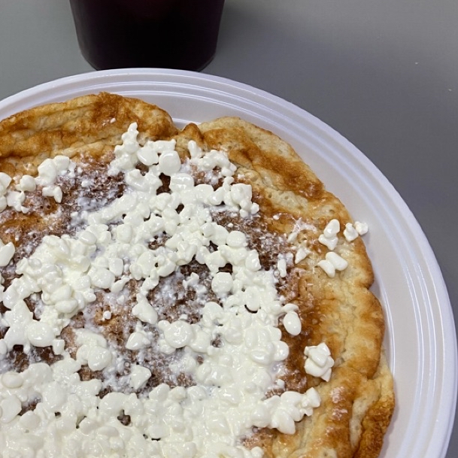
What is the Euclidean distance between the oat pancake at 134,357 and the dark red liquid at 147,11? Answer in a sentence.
A straight line from the oat pancake at 134,357 to the dark red liquid at 147,11 would be 15.3 cm long.
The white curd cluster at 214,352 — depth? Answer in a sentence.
The z-distance from the camera to the white curd cluster at 214,352 is 34.6 cm.
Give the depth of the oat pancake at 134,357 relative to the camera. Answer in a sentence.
In this image, the depth of the oat pancake at 134,357 is roughly 35.0 cm.
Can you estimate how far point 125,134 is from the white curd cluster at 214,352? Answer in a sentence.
The straight-line distance between the white curd cluster at 214,352 and point 125,134 is 10.4 cm.
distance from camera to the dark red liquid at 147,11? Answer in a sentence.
From the lens, the dark red liquid at 147,11 is about 39.2 cm away.
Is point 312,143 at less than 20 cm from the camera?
No.
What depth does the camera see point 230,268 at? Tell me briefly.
The distance between the lens and point 230,268 is 36.8 cm.
